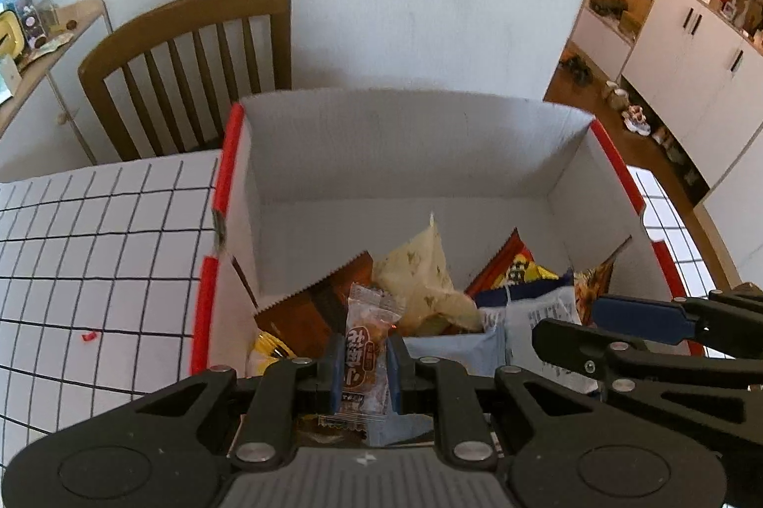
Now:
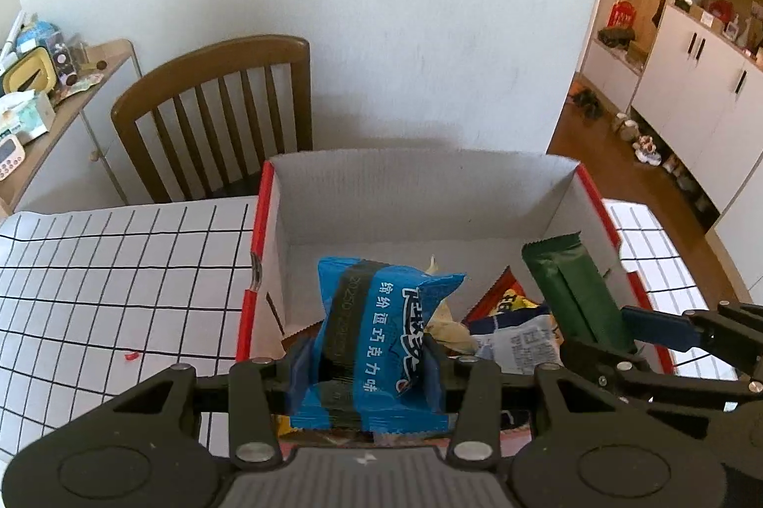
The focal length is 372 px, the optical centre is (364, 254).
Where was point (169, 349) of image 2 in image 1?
[129, 327]
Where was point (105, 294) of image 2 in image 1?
[62, 266]
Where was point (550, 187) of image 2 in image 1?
[562, 142]
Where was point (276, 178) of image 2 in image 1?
[247, 122]
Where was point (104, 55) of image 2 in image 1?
[75, 15]
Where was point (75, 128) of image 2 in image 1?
[41, 91]
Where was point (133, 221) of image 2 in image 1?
[93, 183]
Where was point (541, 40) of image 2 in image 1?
[535, 0]
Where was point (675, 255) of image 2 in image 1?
[681, 226]
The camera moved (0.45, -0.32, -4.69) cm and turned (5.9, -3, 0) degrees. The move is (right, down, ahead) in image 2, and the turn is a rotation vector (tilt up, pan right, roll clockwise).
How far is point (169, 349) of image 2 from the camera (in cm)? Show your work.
In image 1: (129, 327)
Lens distortion: too large to triangulate
Depth: about 29.6 cm
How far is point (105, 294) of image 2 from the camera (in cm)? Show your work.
In image 1: (62, 266)
Lens distortion: too large to triangulate
Depth: about 32.6 cm
